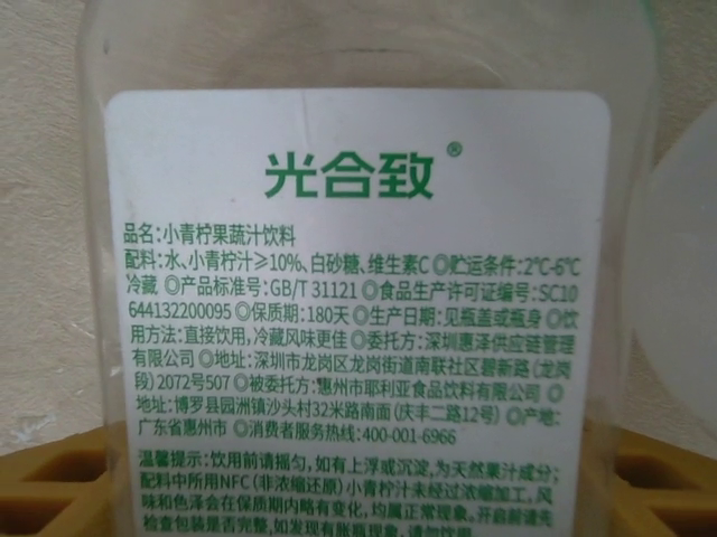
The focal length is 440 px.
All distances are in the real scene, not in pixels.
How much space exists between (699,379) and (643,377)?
0.038ft

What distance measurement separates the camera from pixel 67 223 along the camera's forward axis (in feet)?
0.29

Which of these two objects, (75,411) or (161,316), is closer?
(161,316)

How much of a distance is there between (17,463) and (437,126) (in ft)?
0.26

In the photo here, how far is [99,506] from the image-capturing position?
0.184ft

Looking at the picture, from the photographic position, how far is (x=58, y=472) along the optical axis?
6.7 cm

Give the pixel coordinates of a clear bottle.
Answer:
(359,280)

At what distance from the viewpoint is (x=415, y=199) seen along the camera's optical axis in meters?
0.06

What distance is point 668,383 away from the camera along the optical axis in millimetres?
91

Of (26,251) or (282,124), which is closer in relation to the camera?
(282,124)

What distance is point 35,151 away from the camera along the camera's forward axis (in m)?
0.09

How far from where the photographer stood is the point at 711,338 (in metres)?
0.09

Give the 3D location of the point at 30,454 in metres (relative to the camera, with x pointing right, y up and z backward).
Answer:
(-0.052, -0.030, -0.070)

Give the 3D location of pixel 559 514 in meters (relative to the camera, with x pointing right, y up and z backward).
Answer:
(0.027, -0.033, -0.057)

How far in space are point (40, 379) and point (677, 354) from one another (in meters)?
0.13

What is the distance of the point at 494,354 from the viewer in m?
0.06
